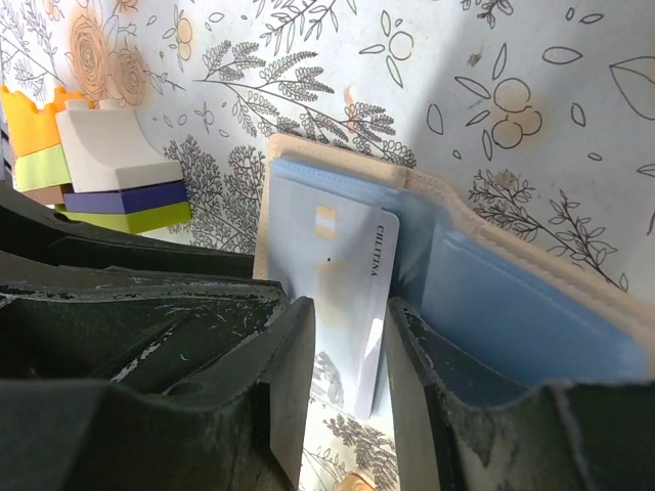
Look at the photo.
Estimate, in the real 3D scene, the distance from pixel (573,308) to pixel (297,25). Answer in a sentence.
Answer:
Taking depth into account, pixel (573,308) and pixel (297,25) are 4.9 inches apart.
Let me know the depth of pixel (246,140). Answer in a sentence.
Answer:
The distance from the camera to pixel (246,140) is 7.2 inches.
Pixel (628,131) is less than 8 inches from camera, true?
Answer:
Yes
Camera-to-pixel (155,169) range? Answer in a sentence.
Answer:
The distance between the lens and pixel (155,169) is 8.2 inches.
